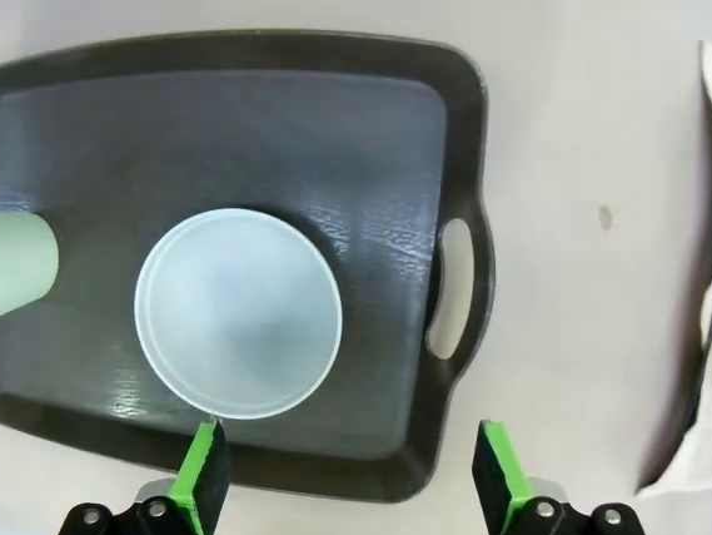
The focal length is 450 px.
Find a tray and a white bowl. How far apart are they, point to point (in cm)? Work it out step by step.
Tray: pixel (317, 139), depth ≈ 26.4 cm
White bowl: pixel (238, 328), depth ≈ 27.6 cm
Offset across the image ≈ 12.5 cm
Depth offset = 27.6 − 26.4 = 1.2 cm
Total distance = √(offset across the image² + depth offset²) = √(12.5² + 1.2²) = 12.6 cm
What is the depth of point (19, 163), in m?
0.276
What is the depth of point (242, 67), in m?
0.255
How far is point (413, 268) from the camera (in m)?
0.276
